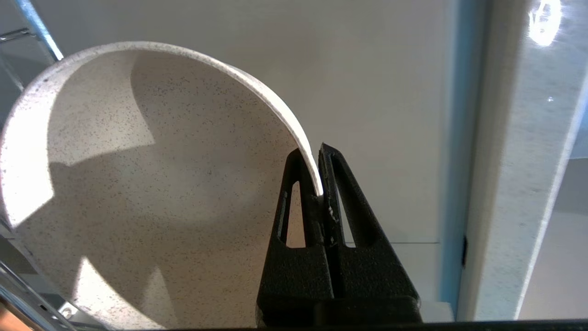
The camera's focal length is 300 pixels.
From the viewpoint of this photo, pixel (274, 71) is 8.9 in away.
From the viewpoint of this photo, pixel (165, 29) is 8.8 in away.
From the viewpoint of this photo, pixel (484, 37) is 7.6 in away.
